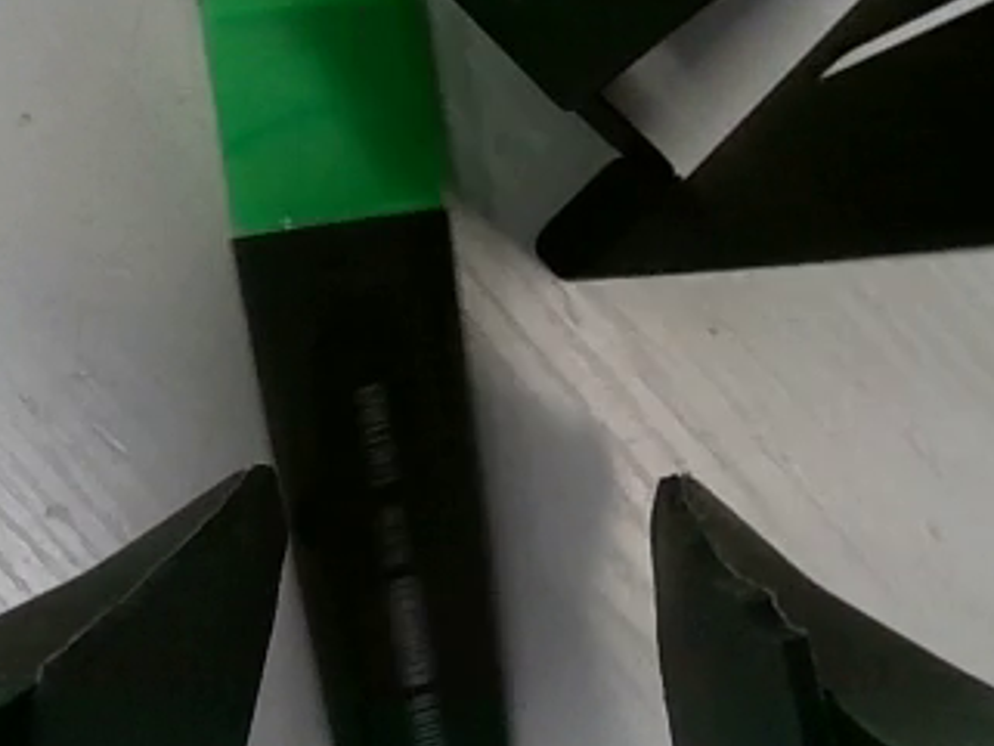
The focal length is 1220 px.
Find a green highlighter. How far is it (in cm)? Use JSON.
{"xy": [317, 44], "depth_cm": 15.1}
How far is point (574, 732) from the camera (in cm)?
17.0
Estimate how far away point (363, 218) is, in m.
0.15
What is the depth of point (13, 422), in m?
0.16
